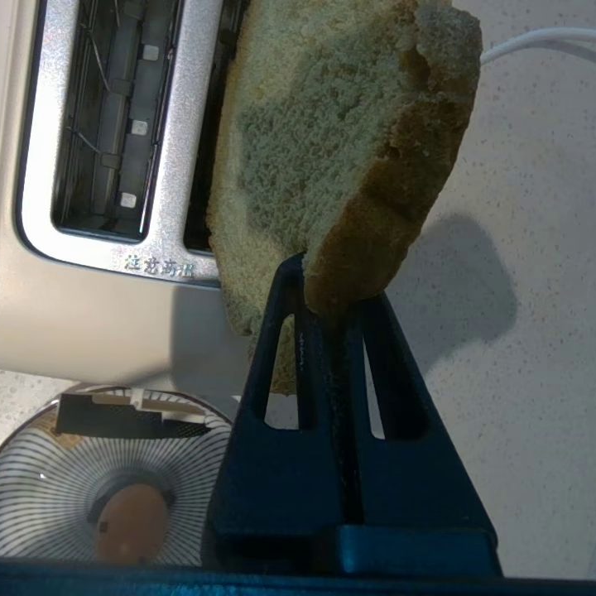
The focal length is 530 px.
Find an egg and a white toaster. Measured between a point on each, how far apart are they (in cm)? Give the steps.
Egg: at (133, 524), depth: about 33.4 cm
White toaster: at (70, 323), depth: about 17.3 cm
Gap across the image: about 13.6 cm
Depth gap = 33.4 - 17.3 = 16.1 cm
Straight-line distance = sqrt(gap across the image^2 + depth gap^2) = sqrt(13.6^2 + 16.1^2) = 21.1 cm
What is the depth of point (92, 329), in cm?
17.5
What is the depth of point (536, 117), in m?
0.387
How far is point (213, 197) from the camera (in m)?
0.177
